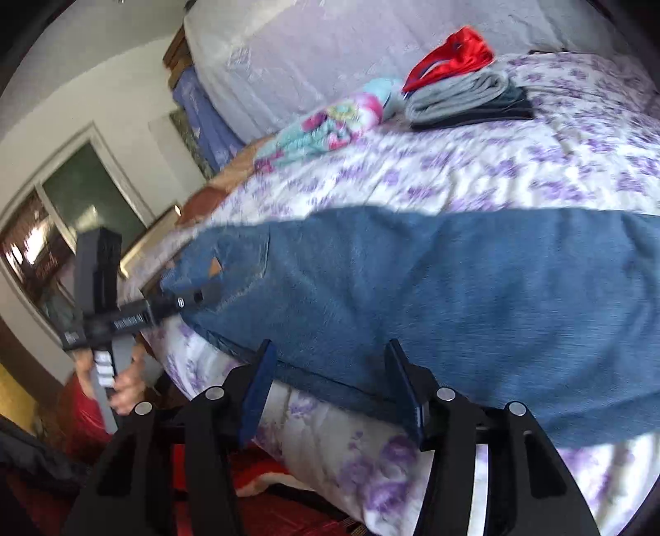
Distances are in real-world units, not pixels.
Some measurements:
What is the Euclidean distance between the spot at [190, 128] and the spot at [321, 110]? Round it. Say it as you would aloud.
Answer:
fifty-eight inches
What is the Euclidean distance between the spot at [529, 188] and the spot at [249, 70]? Round it. Say it as you would aloud.
Answer:
forty-eight inches
What is the Euclidean distance between the spot at [135, 224] and the spot at [158, 349]? Round it. Say it as you would aloud.
Answer:
sixty-three inches
What distance separates the spot at [249, 70] from the camera? Round it. Say it as you would aloud.
Answer:
thirty-two inches
The spot at [321, 110] — depth? Round it. Say it as you would aloud.
Answer:
twenty-one inches
